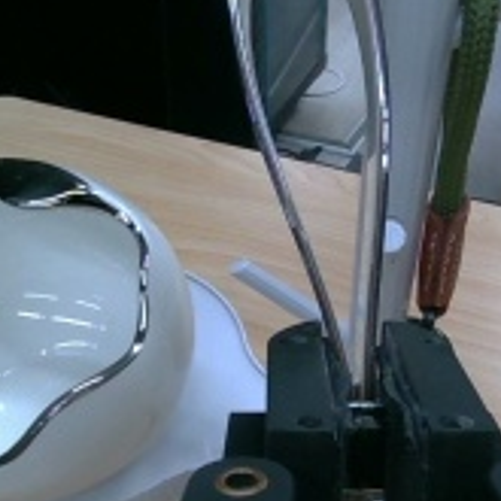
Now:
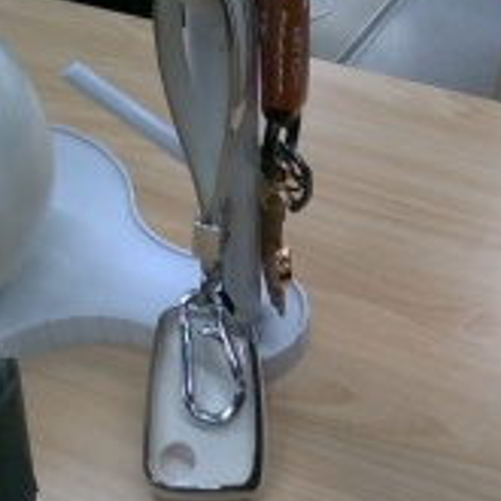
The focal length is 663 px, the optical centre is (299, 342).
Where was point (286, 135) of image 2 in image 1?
[437, 321]
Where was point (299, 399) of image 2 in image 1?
out of view
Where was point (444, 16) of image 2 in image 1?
hidden
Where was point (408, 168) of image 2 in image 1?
[490, 293]
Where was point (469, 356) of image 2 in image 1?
out of view
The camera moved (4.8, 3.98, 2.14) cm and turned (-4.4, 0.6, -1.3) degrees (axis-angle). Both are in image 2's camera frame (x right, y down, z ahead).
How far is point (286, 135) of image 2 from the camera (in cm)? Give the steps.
In image 1: (437, 321)
Lens distortion: small
Without the rotation = (437, 321) rotated by (4.4, -0.6, 1.3) degrees = (431, 273)
Disparity in x = 431 - 286 = 145 px
Pixels from centre = 431 - 299 = 132 px
Depth = (focal length * move right - pixels from centre * move ahead) / disparity = (663 * 4.8 - 132 * 2.14) / 145 = (3182.4 - 282.48) / 145 = 2899.92 / 145 = 20.0 cm
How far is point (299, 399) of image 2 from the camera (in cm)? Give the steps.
In image 1: out of view, so can't triangulate
Depth by eye ≈ 25.6 cm
